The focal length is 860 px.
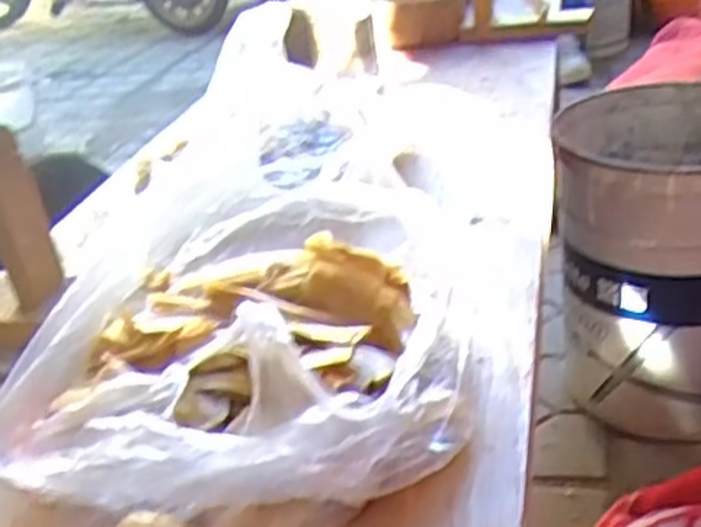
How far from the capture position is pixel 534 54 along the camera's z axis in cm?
97.5

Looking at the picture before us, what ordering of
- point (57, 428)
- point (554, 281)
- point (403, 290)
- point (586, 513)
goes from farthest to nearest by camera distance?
point (554, 281) > point (586, 513) > point (403, 290) > point (57, 428)

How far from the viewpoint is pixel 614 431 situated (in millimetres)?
1084

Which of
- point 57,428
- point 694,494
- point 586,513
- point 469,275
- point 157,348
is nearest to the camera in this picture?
point 57,428

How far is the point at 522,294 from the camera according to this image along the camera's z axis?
1.667 feet

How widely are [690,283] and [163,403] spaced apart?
73.2 cm

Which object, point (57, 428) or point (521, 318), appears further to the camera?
point (521, 318)

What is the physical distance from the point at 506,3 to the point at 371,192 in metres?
0.785

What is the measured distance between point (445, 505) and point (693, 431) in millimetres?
778

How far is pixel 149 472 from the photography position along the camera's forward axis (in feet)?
1.098

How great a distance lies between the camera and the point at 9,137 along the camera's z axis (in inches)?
19.89

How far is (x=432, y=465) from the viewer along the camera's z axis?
36.5cm

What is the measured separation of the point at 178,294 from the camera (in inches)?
18.23

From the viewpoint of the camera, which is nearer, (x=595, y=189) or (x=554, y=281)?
(x=595, y=189)

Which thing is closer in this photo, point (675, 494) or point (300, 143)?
point (300, 143)

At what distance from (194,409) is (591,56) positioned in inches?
94.59

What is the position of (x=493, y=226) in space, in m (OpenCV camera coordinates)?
(0.102, -0.026, 0.604)

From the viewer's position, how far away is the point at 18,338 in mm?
536

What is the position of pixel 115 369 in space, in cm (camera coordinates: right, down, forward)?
(-10.5, 4.8, 39.3)

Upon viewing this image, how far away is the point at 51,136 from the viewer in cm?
279.0

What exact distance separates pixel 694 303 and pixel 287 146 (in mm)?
518

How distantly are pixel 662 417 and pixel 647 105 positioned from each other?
1.347 feet

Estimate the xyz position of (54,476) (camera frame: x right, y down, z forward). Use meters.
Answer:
(-0.115, 0.083, 0.342)
